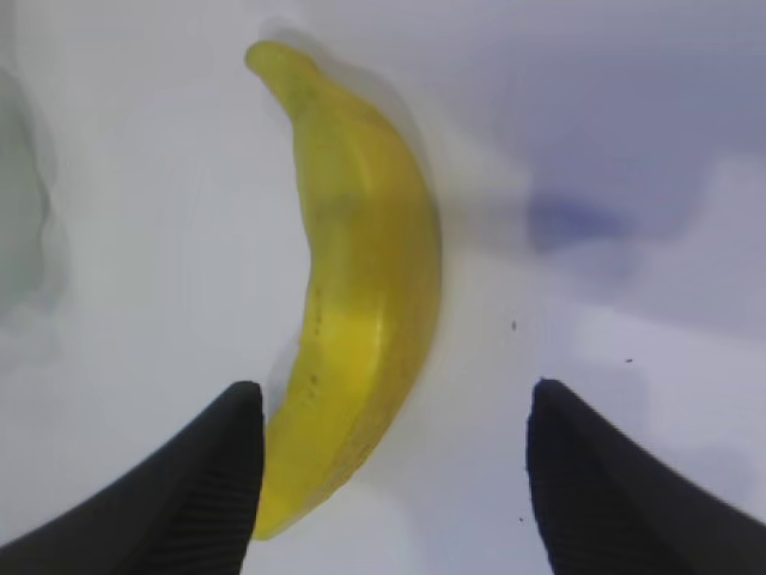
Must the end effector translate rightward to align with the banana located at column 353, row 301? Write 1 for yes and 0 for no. 0
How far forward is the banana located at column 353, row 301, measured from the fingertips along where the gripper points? Roughly 0.043 metres
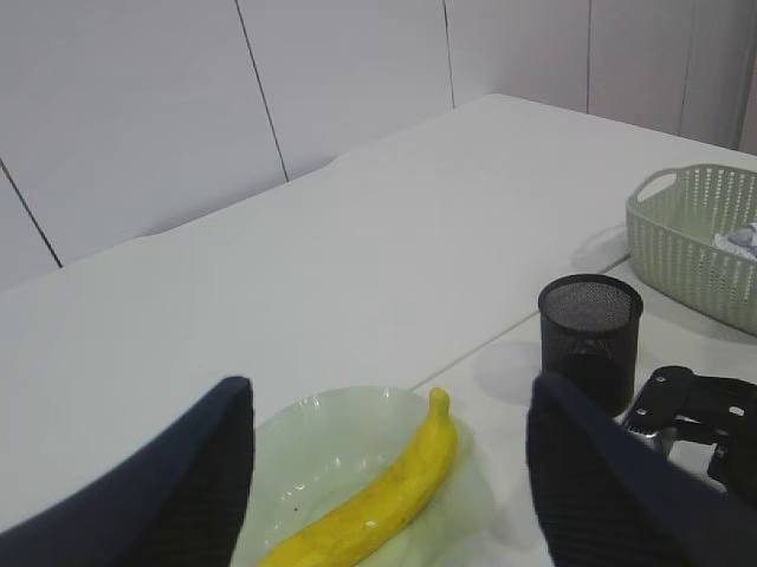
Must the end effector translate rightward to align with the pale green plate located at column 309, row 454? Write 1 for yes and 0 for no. 0
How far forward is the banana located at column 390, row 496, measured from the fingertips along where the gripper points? Roughly 0.255 metres
